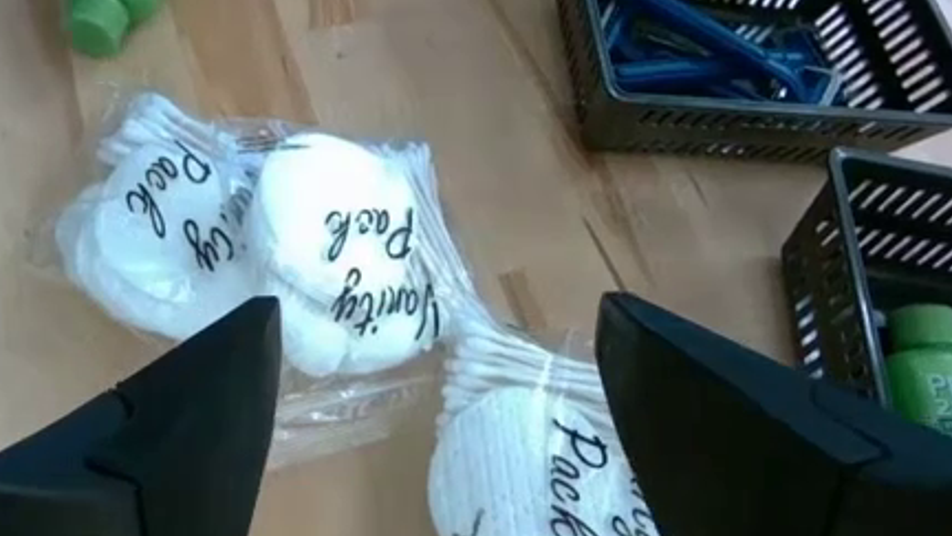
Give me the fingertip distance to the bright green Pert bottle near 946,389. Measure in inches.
8.7 inches
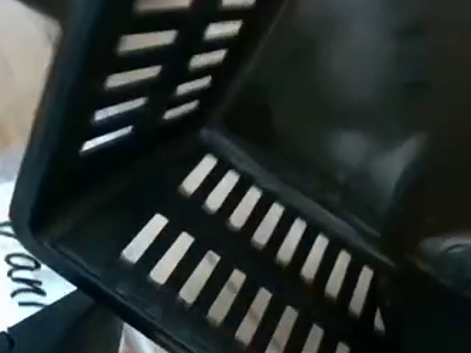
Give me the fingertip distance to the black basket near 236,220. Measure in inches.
0.7 inches
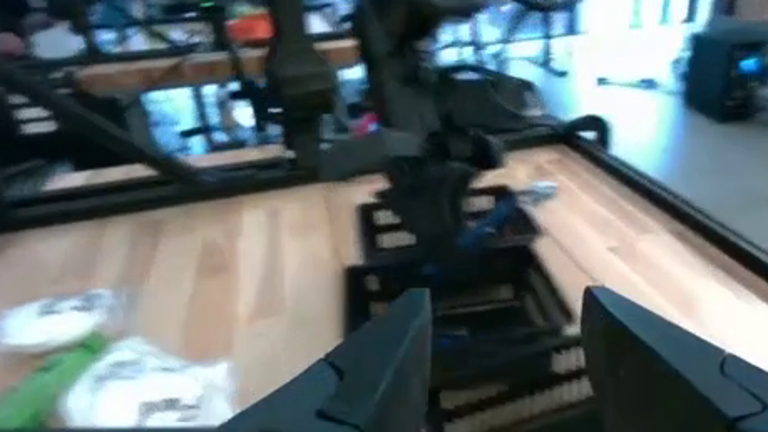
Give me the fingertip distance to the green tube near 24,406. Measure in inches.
15.7 inches
